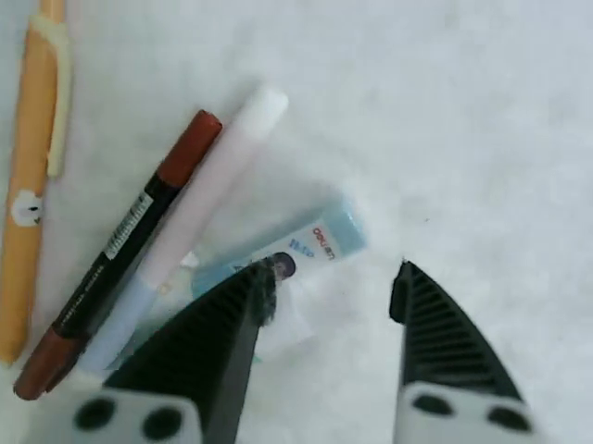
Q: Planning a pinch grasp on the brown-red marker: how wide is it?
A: around 0.6 inches
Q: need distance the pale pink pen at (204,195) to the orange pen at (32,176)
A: around 2.6 inches
